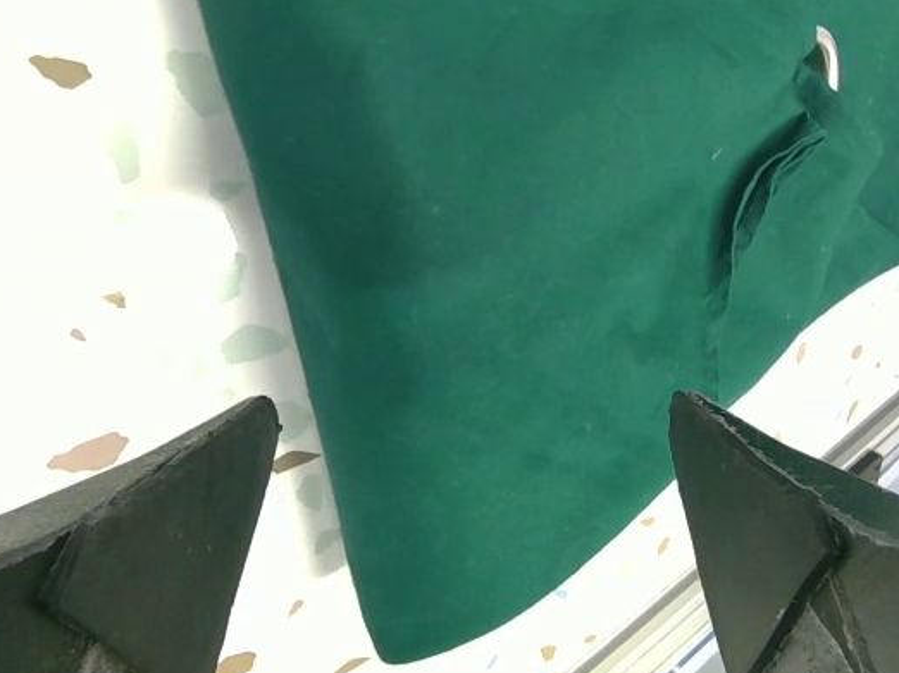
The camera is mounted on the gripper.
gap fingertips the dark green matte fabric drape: 89 mm
